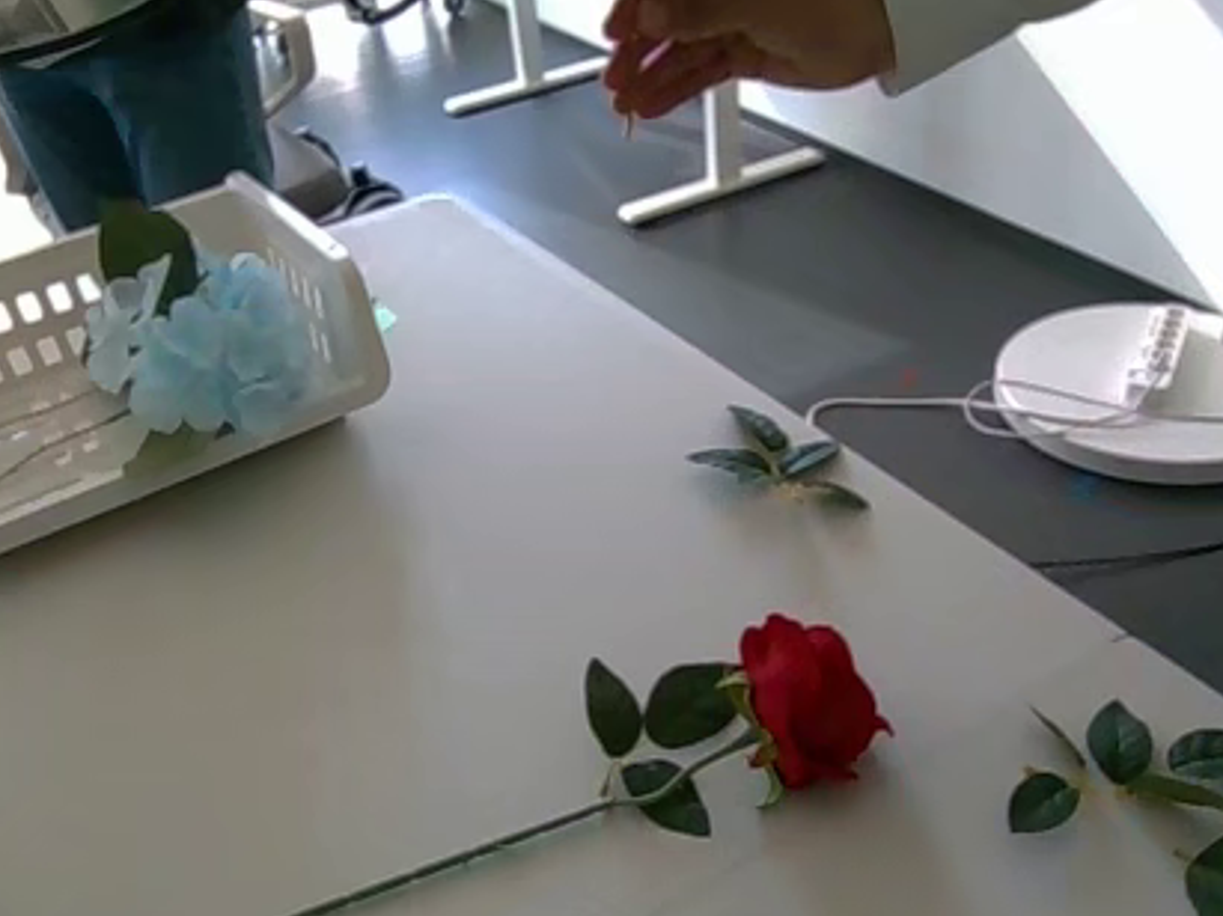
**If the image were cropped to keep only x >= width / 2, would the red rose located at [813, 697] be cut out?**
No.

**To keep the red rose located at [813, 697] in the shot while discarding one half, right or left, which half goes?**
Left.

